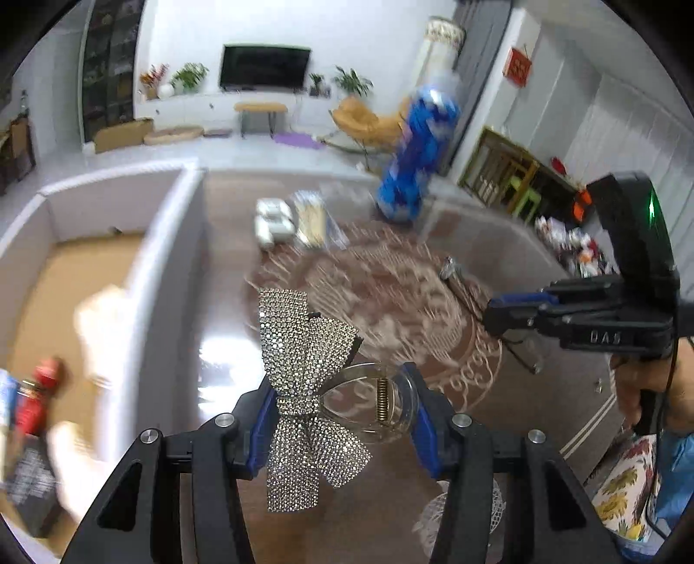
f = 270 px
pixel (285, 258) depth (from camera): 359 mm.
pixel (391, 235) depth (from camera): 457 mm.
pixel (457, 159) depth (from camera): 2428 mm.
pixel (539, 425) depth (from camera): 267 mm.
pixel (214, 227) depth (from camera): 370 mm.
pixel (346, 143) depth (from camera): 2217 mm.
